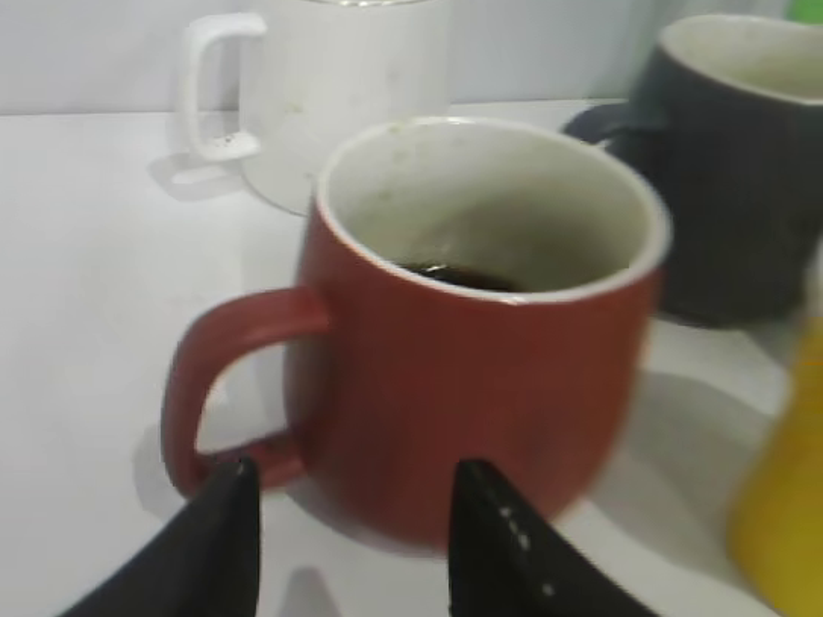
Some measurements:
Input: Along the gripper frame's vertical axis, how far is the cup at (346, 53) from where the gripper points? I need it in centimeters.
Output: 6.7 cm up.
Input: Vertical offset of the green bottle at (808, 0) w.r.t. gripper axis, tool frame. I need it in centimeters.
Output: 8.6 cm up.
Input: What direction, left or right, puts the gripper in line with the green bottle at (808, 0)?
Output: Right.
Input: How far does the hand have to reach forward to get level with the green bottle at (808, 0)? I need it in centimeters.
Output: Approx. 23.2 cm.
